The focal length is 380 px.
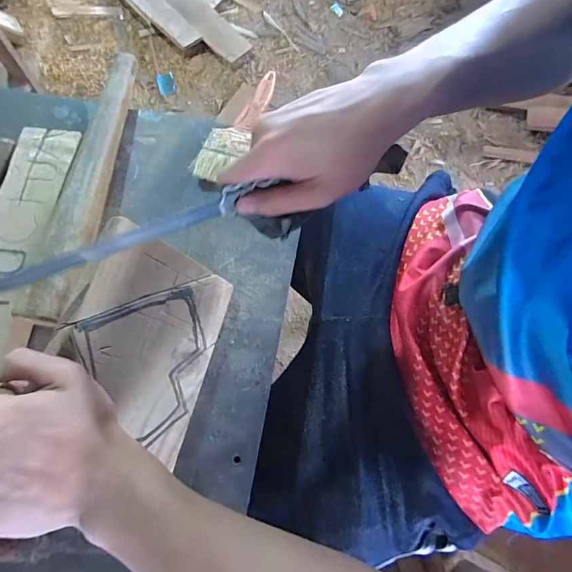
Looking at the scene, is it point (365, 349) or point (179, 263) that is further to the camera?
point (365, 349)

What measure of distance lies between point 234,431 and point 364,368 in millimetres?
155

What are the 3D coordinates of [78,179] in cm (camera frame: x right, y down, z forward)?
(-23.2, -11.9, 40.6)

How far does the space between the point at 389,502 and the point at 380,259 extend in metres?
0.252

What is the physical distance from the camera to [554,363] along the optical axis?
324mm

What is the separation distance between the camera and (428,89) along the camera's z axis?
0.258 metres

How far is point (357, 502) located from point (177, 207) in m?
0.363

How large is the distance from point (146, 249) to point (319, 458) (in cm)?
27.6

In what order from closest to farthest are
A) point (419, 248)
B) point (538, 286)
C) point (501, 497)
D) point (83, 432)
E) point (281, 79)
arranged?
point (83, 432), point (538, 286), point (501, 497), point (419, 248), point (281, 79)

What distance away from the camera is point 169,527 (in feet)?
0.758

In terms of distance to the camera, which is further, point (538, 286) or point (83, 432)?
point (538, 286)

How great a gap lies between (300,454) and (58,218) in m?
0.362

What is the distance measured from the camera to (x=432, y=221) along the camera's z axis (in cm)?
45.6

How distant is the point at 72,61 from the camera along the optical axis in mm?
1445

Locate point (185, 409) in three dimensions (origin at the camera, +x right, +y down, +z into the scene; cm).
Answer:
(-9.5, 11.5, 36.2)

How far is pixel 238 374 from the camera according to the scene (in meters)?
0.394

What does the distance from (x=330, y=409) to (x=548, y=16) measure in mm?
391

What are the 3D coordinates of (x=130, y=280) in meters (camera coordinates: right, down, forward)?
(-0.130, -0.005, 0.312)

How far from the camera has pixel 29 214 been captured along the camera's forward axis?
39.6 centimetres

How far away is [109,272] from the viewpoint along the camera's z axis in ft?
0.980

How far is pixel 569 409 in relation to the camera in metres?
0.316

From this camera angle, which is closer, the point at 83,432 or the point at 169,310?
the point at 83,432

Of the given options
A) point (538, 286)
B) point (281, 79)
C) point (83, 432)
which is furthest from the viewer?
point (281, 79)
